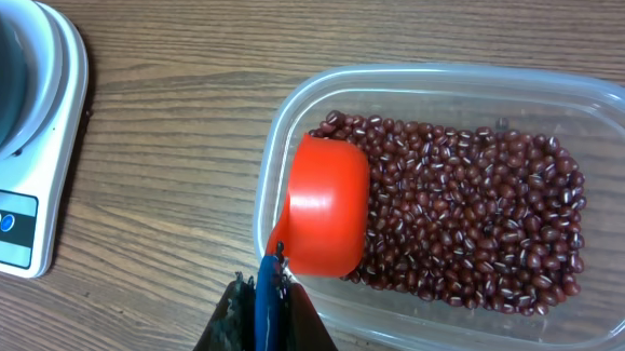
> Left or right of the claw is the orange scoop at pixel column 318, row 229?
Right
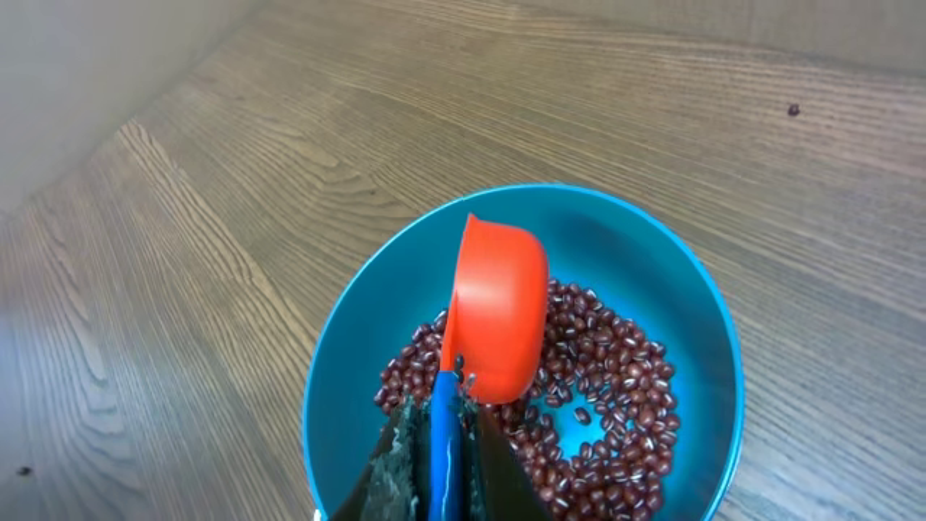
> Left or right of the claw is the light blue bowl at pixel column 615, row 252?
Right
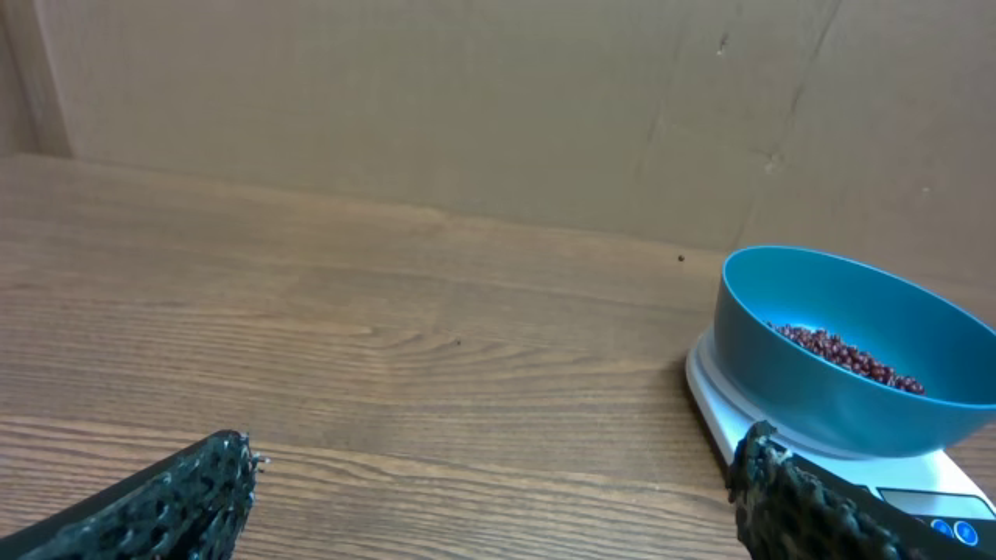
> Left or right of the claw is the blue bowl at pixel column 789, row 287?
Right
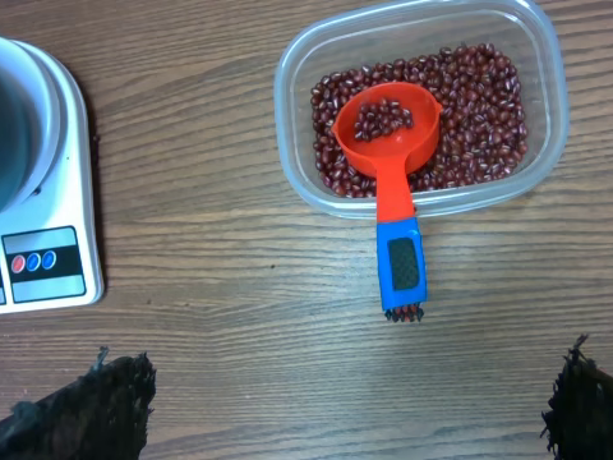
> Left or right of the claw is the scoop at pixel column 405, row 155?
Right
